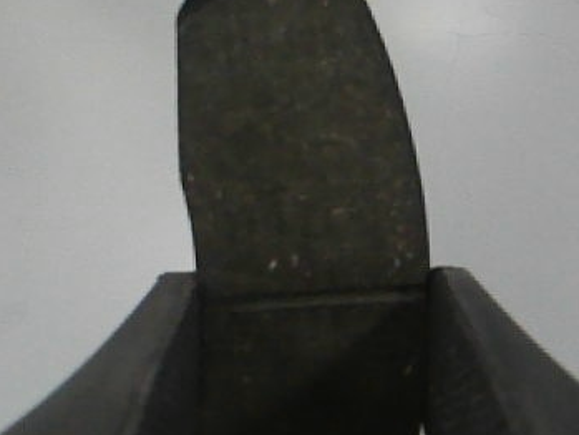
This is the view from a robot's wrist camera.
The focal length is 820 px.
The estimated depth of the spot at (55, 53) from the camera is 88.8 inches.
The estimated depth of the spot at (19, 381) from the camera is 56.1 inches.
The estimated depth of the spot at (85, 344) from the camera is 57.6 inches.
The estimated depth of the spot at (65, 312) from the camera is 60.3 inches.
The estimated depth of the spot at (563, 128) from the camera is 73.3 inches.
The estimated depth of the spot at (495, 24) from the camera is 88.4 inches.
